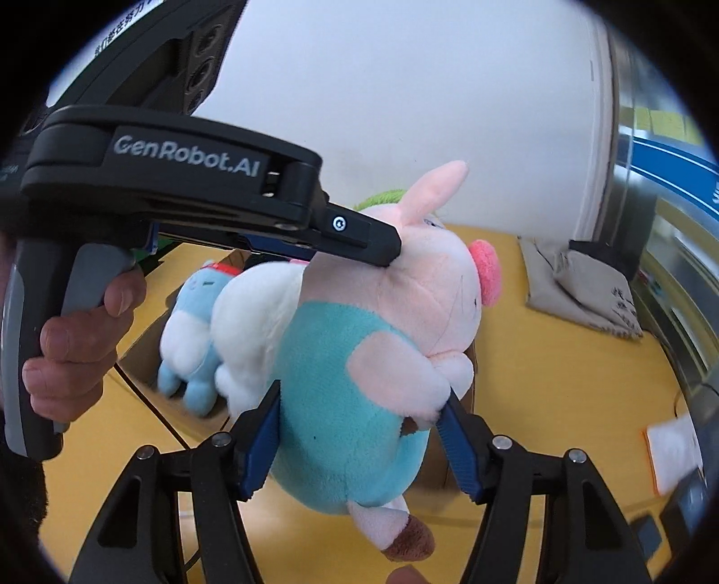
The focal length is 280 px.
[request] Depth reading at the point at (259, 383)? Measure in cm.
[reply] 22.2 centimetres
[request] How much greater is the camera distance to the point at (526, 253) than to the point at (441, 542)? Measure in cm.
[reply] 40.0 centimetres
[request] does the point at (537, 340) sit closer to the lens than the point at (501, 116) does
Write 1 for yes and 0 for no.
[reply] 1
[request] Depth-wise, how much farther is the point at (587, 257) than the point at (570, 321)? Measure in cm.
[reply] 8.0 centimetres
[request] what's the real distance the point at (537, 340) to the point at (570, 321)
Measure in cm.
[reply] 11.9 centimetres
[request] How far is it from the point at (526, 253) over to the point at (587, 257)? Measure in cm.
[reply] 17.0 centimetres
